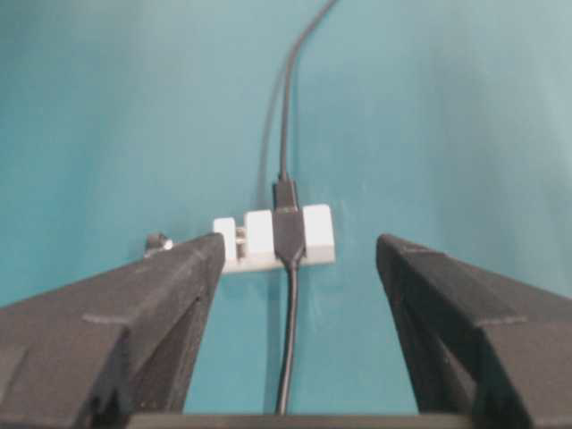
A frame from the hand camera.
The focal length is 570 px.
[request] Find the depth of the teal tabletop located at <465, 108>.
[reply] 36.1cm.
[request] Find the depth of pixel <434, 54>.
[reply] 38.9cm.
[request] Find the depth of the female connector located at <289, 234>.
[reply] 29.7cm.
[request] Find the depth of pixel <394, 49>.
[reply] 39.5cm.
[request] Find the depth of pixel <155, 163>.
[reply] 36.3cm.
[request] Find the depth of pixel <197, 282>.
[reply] 14.1cm.
